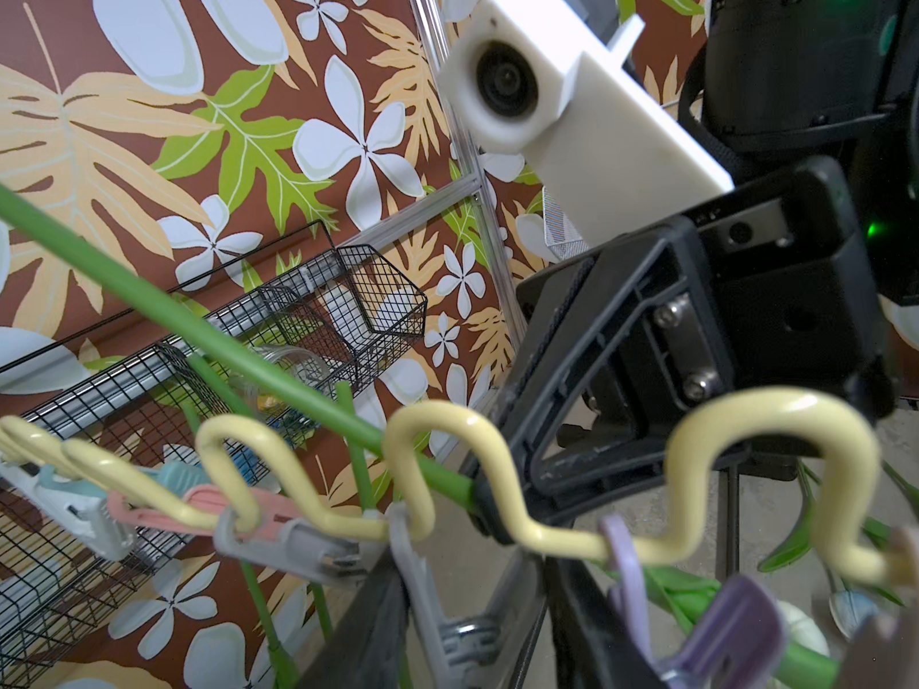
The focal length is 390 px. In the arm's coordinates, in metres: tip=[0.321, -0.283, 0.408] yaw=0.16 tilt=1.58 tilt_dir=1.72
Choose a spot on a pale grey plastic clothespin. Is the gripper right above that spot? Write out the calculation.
Pale grey plastic clothespin: pixel (472, 647)
Going straight down, the gripper lands at: (483, 557)
Offset right in the picture ≈ -0.004 m
Offset up in the picture ≈ -0.016 m
Picture right, in the arm's axes = (cos(yaw), sin(yaw)) = (cos(0.16), sin(0.16)) = (0.987, 0.159)
Picture up, in the arm's axes = (-sin(yaw), cos(yaw)) = (-0.159, 0.987)
Move = offset right · picture right + offset up · picture up = -0.004 · (0.987, 0.159) + (-0.016) · (-0.159, 0.987) = (-0.001, -0.016) m
New position = tip + move = (0.321, -0.283) + (-0.001, -0.016) = (0.320, -0.299) m
Distance to move = √((-0.001)² + (-0.016)²) = 0.016 m
Lined up (within 0.02 m)? 0.016 < 0.02, so yes
